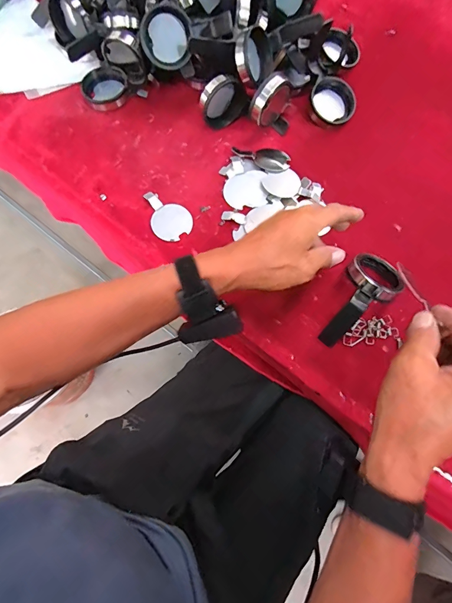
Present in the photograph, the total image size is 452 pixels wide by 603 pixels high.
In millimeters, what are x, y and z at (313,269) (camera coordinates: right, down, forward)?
(88, -32, 351)

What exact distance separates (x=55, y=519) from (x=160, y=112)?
0.532 metres

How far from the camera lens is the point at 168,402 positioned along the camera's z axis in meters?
0.474

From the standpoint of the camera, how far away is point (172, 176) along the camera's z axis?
1.626 feet

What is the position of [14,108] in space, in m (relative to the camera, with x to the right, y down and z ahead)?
(-0.317, -0.288, 0.522)

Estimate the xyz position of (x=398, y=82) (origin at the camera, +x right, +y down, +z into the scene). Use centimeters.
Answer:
(28.5, -36.2, 57.5)

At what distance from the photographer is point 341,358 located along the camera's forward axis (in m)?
0.419

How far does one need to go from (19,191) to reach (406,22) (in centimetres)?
125.5

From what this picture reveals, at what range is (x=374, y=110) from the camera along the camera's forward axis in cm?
55.0

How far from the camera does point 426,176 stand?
0.511 meters

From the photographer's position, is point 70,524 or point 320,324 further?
point 320,324

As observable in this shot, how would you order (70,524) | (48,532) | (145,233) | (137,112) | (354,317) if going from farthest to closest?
(137,112)
(145,233)
(354,317)
(70,524)
(48,532)

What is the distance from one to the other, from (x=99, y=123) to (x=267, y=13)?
0.286 meters

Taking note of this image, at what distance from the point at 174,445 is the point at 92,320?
0.212 metres

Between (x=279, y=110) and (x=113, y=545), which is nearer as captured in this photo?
(x=113, y=545)

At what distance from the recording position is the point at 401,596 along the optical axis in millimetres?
236

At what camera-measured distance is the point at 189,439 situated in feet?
1.448

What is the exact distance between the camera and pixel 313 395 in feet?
1.351

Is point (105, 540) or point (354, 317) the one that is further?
point (354, 317)

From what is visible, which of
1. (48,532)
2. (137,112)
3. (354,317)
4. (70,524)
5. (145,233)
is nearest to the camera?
(48,532)

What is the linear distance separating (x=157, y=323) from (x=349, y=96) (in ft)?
1.449

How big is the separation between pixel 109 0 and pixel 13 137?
0.829ft

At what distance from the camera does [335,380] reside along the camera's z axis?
0.412 metres
